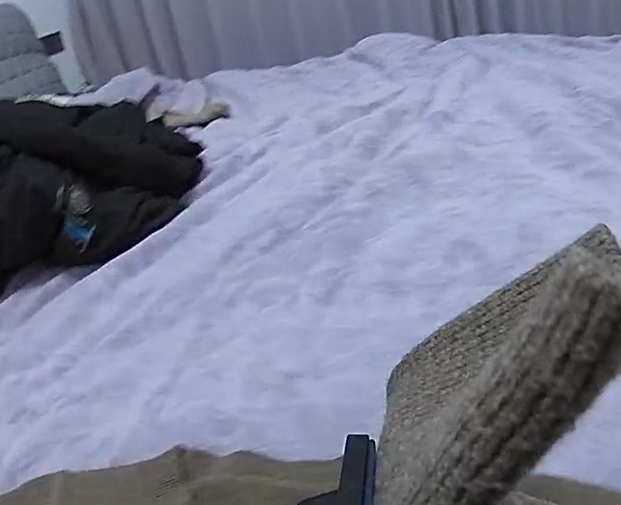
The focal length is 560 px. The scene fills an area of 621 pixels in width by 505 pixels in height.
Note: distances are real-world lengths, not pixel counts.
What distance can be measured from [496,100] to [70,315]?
705 mm

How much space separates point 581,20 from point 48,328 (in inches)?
66.33

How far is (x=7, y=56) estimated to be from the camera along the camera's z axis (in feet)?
4.716

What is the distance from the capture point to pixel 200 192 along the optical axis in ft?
2.702

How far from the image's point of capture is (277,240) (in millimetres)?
599

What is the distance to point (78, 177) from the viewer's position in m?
0.677

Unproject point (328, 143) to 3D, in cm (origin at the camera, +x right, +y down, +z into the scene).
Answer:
(2.5, -16.7, 84.4)

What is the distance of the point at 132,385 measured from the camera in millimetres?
456

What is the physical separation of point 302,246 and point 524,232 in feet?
0.732

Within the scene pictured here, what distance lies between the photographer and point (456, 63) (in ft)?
3.649

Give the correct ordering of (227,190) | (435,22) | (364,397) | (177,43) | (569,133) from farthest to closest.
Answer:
(177,43) → (435,22) → (227,190) → (569,133) → (364,397)

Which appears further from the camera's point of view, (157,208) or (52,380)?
(157,208)

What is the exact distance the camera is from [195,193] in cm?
82.1

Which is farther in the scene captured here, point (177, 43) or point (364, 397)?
point (177, 43)

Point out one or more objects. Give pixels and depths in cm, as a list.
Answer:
- thick ribbed sleeve cuff (517, 383): 5.9 cm

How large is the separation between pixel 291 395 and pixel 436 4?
157.4 cm

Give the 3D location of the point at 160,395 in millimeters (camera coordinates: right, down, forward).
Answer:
(-125, 114, 435)

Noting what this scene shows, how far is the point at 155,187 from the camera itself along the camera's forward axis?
742 mm
